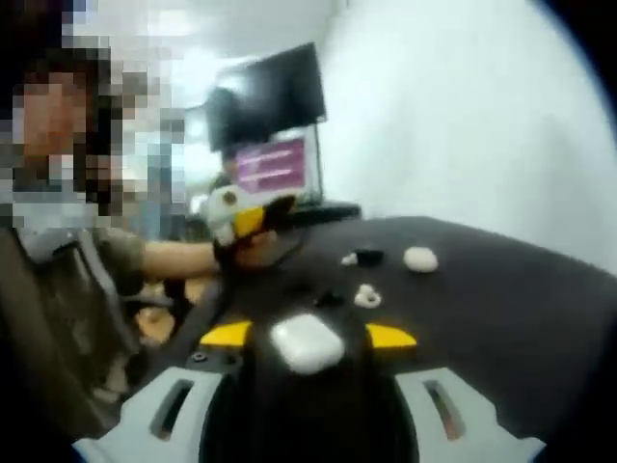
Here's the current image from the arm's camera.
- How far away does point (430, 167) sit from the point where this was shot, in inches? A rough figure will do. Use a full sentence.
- From where the picture was taken, point (430, 167) is about 26 inches away.
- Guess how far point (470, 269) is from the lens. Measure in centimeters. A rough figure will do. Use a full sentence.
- Point (470, 269) lies at roughly 24 centimeters from the camera.
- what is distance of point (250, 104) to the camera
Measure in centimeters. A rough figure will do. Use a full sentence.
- In this image, the depth of point (250, 104) is roughly 74 centimeters.
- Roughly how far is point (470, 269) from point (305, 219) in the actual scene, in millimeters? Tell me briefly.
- Straight-line distance, point (470, 269) to point (305, 219): 1153 millimeters.
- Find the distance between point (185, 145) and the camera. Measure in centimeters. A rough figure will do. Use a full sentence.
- The camera is separated from point (185, 145) by 235 centimeters.
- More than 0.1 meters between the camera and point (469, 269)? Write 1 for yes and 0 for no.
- 1
